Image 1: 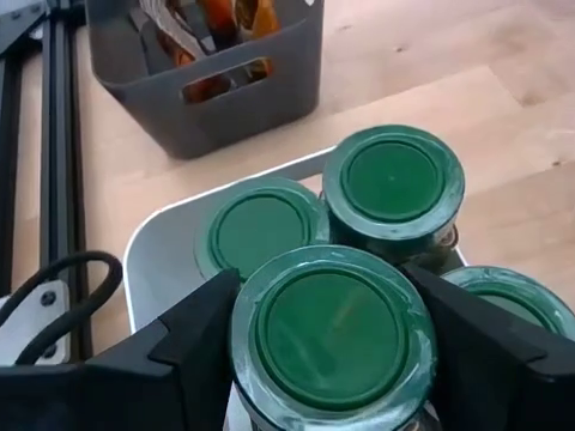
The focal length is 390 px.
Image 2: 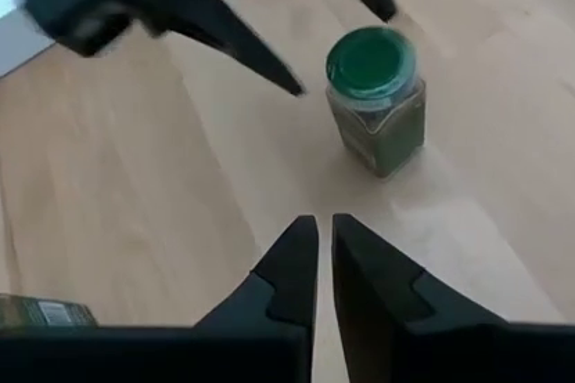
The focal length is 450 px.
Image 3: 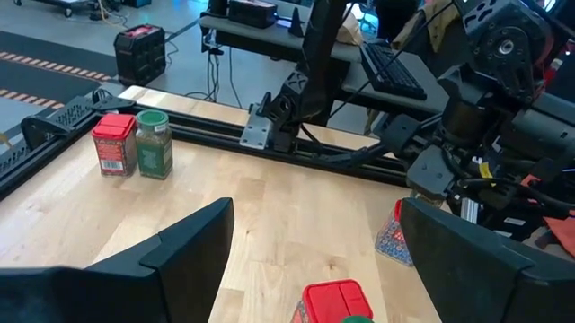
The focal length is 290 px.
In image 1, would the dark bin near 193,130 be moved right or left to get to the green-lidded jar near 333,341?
Right.
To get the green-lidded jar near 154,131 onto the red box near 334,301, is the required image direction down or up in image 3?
Down.
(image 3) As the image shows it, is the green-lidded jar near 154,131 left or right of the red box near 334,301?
Left.
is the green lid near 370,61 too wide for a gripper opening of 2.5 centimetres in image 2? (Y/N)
Y.
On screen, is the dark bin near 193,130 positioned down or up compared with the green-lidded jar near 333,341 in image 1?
Up.
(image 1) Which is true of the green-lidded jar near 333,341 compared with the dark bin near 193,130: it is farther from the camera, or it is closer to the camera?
Closer.
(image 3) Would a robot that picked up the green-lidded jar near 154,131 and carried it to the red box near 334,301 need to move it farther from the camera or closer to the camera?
Closer.
